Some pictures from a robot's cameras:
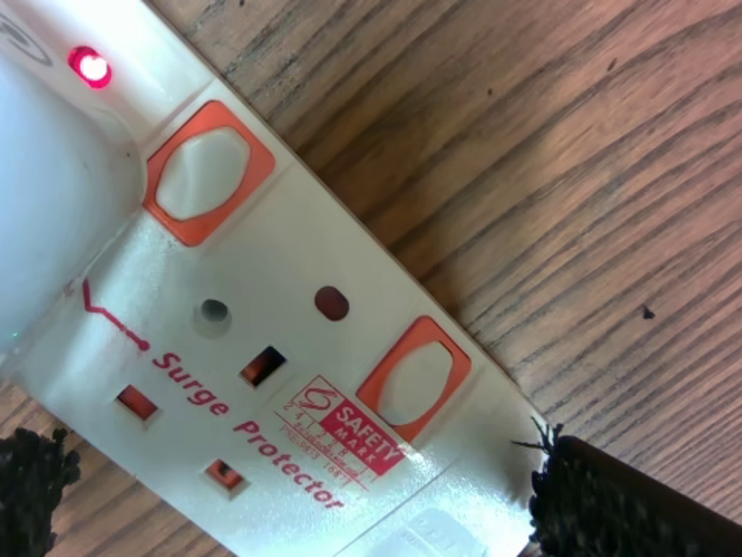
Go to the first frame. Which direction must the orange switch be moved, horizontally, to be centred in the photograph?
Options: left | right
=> right
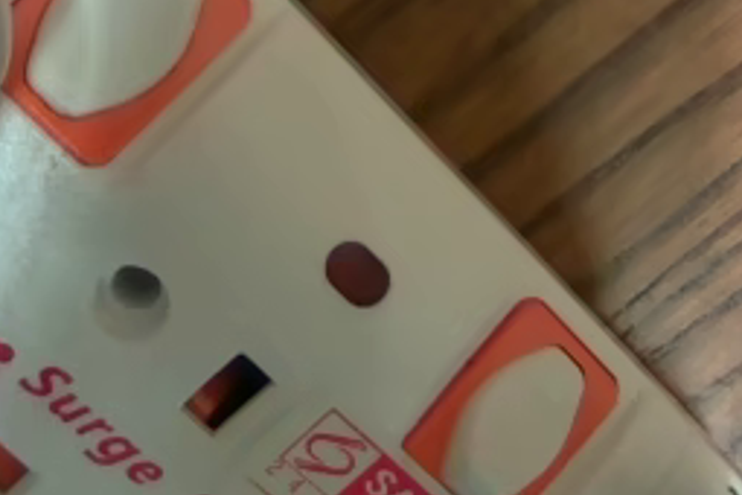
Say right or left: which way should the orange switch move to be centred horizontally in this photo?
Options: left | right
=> left
